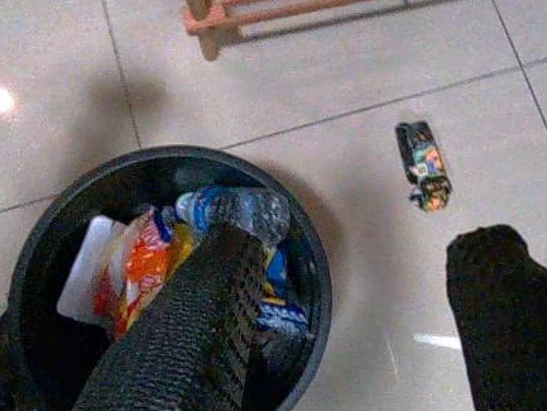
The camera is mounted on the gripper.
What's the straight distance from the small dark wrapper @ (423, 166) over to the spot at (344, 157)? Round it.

4 in.

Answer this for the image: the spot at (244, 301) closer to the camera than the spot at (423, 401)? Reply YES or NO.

YES.

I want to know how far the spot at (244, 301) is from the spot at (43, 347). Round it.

17 in.

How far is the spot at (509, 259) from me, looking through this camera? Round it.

3 in.

